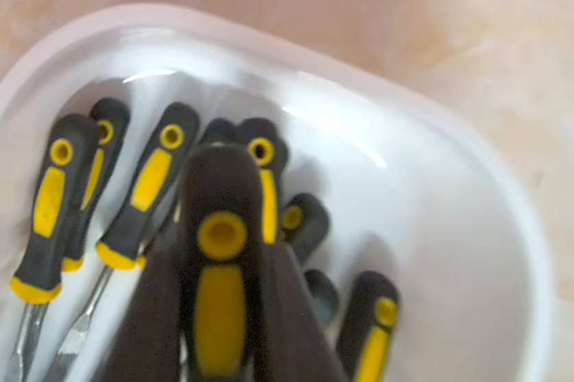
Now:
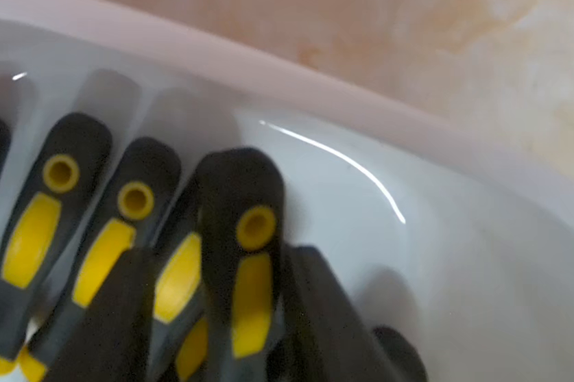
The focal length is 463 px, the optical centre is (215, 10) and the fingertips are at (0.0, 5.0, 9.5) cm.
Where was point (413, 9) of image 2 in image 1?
[397, 41]
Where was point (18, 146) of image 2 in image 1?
[135, 123]
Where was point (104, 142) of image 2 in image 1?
[196, 119]
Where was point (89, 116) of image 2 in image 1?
[185, 104]
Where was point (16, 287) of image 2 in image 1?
[140, 210]
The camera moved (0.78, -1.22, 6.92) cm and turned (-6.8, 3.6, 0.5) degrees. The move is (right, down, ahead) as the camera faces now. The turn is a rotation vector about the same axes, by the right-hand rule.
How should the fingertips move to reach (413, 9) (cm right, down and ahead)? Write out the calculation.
Same point in image 1: (397, 41)
Lens distortion: small
With the camera's turn undone = (397, 41) rotated by (6.8, -3.6, -0.5) degrees = (364, -16)
Disparity in x = 364 - 413 = -49 px
Pixels from centre = 364 - 215 = 149 px
Depth = (focal length · move right - pixels from centre · move ahead) / disparity = (463 · 0.78 - 149 · 6.92) / (-49) = (361.14 - 1031.08) / (-49) = -669.94 / (-49) = 13.7 cm
Right of the camera = (x - centre x) · depth / focal length = (413 - 215) · 13.7 / 463 = 5.9 cm
Down from the camera = (y - centre y) · depth / focal length = (9 - 10) · 13.7 / 463 = 0.0 cm
Offset = (right, down, depth) - fingertips = (5.9, 0.0, 13.7) - (0.0, 5.0, 9.5) = (5.9, -5.0, 4.2) cm
Is that point where the fingertips would close? no
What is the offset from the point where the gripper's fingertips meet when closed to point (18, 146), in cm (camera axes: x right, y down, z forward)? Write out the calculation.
Same point in image 1: (135, 123)
Lens distortion: small
With the camera's turn undone = (135, 123) rotated by (6.8, -3.6, -0.5) degrees = (107, 68)
Disparity in x = 107 - 18 = 89 px
Pixels from centre = 107 - 215 = -108 px
Depth = (focal length · move right - pixels from centre · move ahead) / disparity = (463 · 0.78 - (-108) · 6.92) / 89 = (361.14 - (-747.36)) / 89 = 1108.5 / 89 = 12.5 cm
Right of the camera ≈ -5.3 cm
Down from the camera ≈ 3.5 cm
Offset = (right, down, depth) - fingertips = (-5.3, 3.5, 12.5) - (0.0, 5.0, 9.5) = (-5.3, -1.5, 3.0) cm
Is that point where the fingertips would close? no
